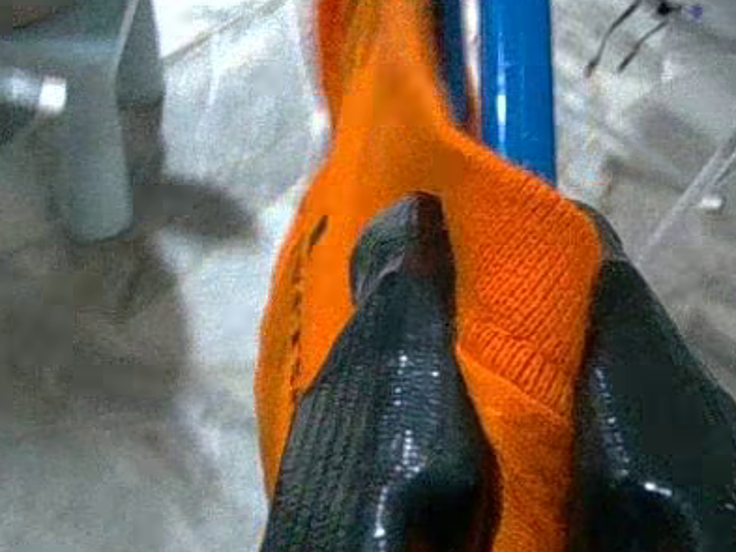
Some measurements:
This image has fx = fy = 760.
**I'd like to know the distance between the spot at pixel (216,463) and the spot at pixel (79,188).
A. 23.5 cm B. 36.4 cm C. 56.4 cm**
B.

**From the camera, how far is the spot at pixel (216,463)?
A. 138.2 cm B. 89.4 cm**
B.

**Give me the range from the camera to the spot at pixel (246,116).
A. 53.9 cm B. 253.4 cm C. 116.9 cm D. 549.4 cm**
C.

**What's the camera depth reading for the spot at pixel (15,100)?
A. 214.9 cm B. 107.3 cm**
B.

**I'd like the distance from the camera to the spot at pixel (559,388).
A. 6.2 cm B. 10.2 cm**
A.

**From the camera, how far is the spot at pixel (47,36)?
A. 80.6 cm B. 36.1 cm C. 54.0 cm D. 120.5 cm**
A.

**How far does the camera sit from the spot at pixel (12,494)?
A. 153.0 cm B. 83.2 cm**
B.

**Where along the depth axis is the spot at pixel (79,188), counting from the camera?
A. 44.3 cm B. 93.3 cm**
B.

